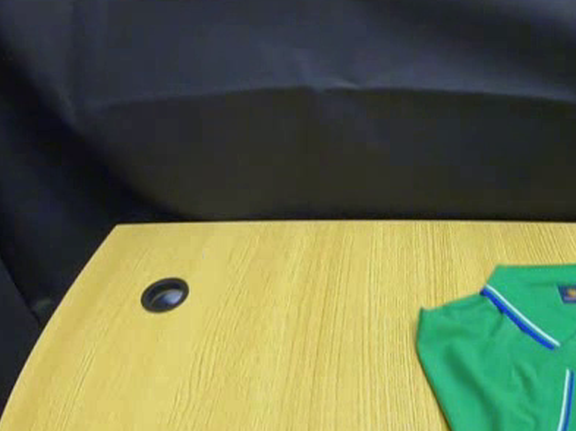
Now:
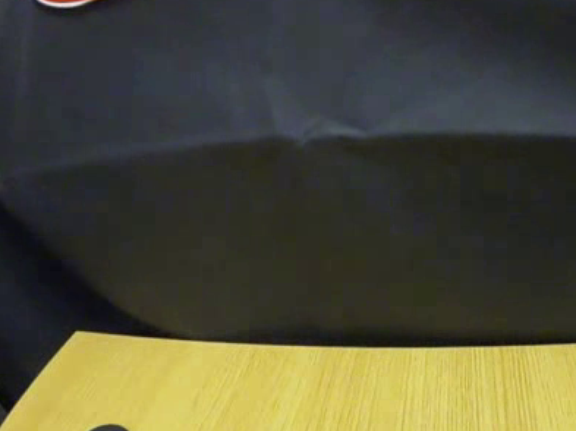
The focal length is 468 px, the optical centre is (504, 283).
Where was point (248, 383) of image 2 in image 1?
[268, 243]
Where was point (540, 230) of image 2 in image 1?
[458, 148]
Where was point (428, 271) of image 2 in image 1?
[389, 171]
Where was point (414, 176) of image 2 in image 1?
[385, 114]
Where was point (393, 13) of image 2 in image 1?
[382, 20]
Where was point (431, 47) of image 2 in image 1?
[402, 41]
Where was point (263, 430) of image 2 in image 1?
[283, 267]
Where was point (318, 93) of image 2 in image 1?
[333, 63]
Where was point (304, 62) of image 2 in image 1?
[326, 44]
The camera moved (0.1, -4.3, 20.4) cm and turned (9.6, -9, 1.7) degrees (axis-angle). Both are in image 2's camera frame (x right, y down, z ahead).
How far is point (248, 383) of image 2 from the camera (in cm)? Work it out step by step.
In image 1: (268, 243)
Lens distortion: too large to triangulate
Depth by eye ~ 29.0 cm
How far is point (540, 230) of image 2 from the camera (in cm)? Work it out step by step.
In image 1: (458, 148)
Lens distortion: too large to triangulate
Depth by eye ~ 29.9 cm
